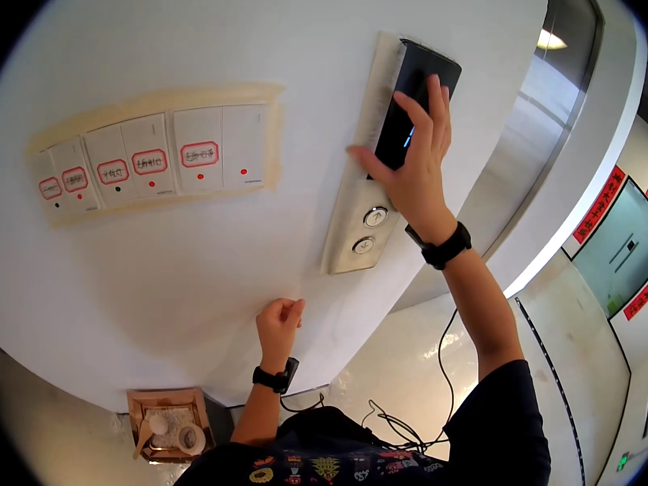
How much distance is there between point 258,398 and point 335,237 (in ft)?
0.916

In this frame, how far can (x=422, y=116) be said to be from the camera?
18.3cm

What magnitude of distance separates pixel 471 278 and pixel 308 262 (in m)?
0.222

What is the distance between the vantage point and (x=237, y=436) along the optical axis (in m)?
0.293

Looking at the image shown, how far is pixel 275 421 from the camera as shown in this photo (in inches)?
12.90

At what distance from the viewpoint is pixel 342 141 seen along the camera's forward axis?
23.2 centimetres

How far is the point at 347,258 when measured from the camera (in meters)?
0.367

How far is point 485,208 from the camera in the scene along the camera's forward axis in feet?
4.347

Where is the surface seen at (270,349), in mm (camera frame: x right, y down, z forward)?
(-85, 166, 357)

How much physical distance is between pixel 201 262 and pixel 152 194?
0.134m

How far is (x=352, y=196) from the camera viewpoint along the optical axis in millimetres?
281

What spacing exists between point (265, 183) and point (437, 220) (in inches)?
6.90

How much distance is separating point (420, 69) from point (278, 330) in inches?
15.51

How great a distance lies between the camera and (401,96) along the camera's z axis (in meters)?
0.181

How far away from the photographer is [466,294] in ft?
0.822

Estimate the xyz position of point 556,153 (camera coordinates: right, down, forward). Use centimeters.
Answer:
(147.3, -58.8, 97.3)

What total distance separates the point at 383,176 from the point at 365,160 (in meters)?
0.024

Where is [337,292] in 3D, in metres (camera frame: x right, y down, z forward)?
(0.025, 0.093, 0.464)
